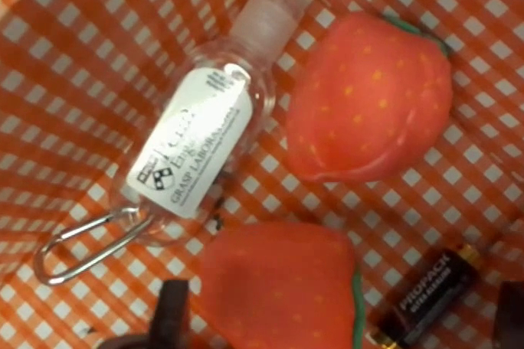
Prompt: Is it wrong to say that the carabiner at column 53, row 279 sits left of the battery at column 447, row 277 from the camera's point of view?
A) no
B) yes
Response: A

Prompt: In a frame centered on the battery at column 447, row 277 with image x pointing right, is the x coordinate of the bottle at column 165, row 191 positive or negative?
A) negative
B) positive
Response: A

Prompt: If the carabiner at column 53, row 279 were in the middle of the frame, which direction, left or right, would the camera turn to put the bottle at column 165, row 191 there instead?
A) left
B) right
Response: B

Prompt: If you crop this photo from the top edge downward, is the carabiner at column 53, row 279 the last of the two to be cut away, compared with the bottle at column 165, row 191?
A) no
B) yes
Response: B

